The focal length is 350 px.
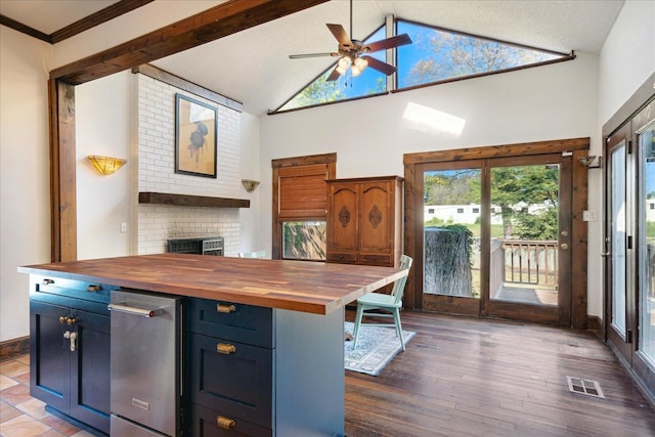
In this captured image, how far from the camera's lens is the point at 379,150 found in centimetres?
516

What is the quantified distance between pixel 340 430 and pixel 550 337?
2.94m

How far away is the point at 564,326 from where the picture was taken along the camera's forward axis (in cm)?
409

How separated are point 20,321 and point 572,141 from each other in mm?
5970

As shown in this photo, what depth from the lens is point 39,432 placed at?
209 cm

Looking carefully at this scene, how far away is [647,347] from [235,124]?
5501mm

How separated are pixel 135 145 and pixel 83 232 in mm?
1159

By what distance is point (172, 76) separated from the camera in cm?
461

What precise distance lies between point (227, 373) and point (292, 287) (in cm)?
45

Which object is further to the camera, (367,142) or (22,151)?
(367,142)

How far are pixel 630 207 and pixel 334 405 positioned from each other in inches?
111

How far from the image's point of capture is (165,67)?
4461mm

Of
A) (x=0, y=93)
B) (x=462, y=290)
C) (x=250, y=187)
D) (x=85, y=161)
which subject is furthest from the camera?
(x=250, y=187)

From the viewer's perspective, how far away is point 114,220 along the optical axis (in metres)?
4.04

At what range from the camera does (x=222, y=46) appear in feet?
14.8

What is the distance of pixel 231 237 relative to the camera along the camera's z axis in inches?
221

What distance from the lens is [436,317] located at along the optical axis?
451 centimetres

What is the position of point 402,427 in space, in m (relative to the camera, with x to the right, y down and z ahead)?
(0.45, 1.26, 2.14)

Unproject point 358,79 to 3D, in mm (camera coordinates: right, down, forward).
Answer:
(468, -2088, 5320)

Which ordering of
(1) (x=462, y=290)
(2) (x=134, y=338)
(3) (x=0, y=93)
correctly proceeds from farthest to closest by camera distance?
(1) (x=462, y=290)
(3) (x=0, y=93)
(2) (x=134, y=338)

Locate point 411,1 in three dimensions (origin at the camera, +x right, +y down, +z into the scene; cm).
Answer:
(104, -268, 439)

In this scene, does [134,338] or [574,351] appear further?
[574,351]

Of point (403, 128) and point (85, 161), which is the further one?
point (403, 128)
